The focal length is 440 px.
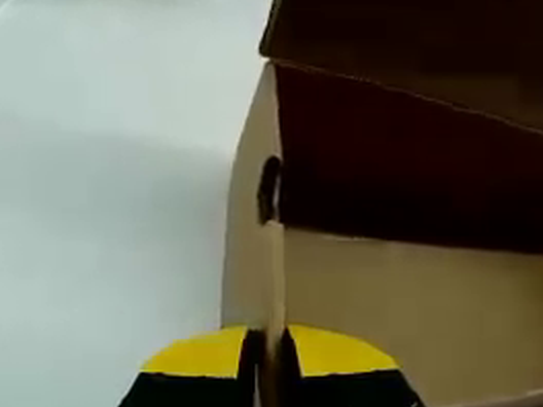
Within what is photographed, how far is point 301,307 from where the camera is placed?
209 millimetres

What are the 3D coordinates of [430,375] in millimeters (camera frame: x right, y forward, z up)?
(79, 197, -89)

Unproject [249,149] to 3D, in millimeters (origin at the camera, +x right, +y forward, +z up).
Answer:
(-10, 190, 24)

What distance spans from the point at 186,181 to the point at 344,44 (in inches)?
4.85

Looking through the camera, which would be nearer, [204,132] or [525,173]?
[525,173]

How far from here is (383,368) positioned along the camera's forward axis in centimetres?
9.1

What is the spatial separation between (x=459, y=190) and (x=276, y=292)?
165 mm

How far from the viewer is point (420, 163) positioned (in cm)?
22.6

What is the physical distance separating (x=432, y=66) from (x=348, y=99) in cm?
4.6

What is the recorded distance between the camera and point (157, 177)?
0.816 ft

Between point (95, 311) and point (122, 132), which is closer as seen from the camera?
point (95, 311)

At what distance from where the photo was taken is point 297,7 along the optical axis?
17.1 centimetres

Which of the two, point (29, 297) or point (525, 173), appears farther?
point (525, 173)

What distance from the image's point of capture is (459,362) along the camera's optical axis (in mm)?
204

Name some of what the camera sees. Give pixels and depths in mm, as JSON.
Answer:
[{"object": "shoe box", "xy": [461, 266], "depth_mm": 245}]

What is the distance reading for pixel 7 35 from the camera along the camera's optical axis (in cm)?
28.7

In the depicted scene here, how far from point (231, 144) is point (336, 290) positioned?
120 millimetres

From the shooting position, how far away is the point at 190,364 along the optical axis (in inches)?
3.79
